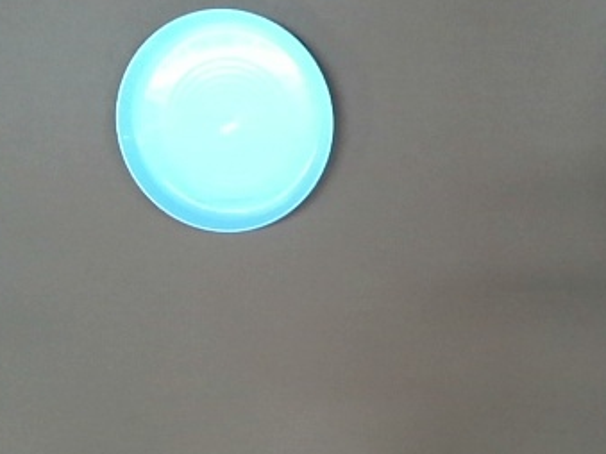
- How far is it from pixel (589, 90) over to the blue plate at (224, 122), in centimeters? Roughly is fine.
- 31 centimeters.
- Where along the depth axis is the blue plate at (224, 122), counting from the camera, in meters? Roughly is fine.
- 0.60 meters.
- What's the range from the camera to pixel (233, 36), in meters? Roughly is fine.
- 0.58 meters.
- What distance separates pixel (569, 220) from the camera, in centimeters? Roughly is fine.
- 58 centimeters.
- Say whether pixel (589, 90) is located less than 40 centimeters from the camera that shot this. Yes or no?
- No.
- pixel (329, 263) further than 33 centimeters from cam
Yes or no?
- Yes.
